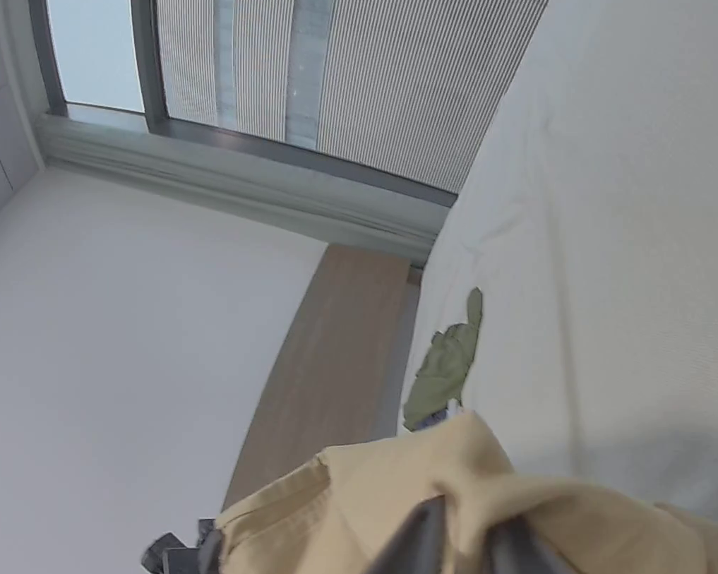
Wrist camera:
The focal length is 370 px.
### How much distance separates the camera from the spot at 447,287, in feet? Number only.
3.1

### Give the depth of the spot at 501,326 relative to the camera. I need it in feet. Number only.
1.5

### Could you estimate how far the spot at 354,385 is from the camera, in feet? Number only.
4.3

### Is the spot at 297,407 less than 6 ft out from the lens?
Yes

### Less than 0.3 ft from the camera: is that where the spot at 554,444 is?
No

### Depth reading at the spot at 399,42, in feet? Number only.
4.2

